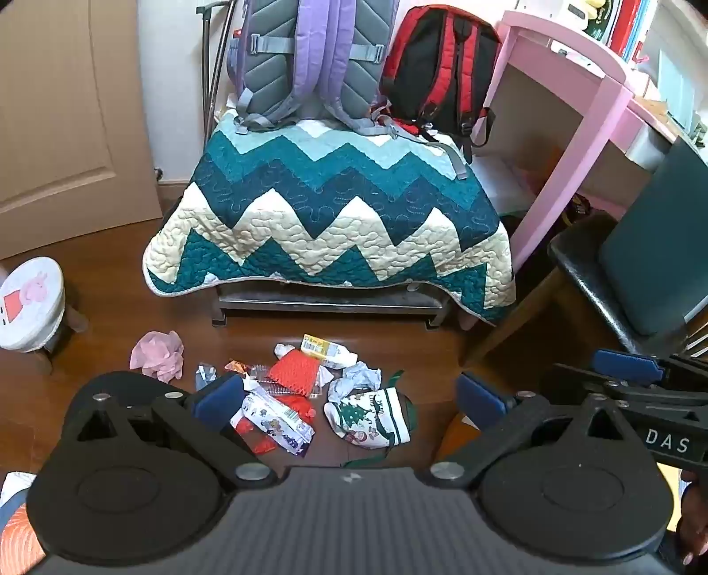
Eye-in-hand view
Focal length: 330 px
The depth of the spot at pixel <341, 385> is 72.8 cm.
From the lens, the spot at pixel <269, 23> is about 47.9 cm away.
The distance from the camera to the spot at pixel <295, 433> is 62.9 cm.
The direct distance between the spot at pixel <269, 23> and the spot at pixel <472, 267> works out to 66.4 cm.
Compared with the spot at pixel <174, 288>, the spot at pixel <386, 132> is farther from the lens by 17.5 cm.
The camera sees the spot at pixel <472, 267> at a depth of 66.8 cm.
From the lens, the spot at pixel <204, 162> is about 56.5 cm away.
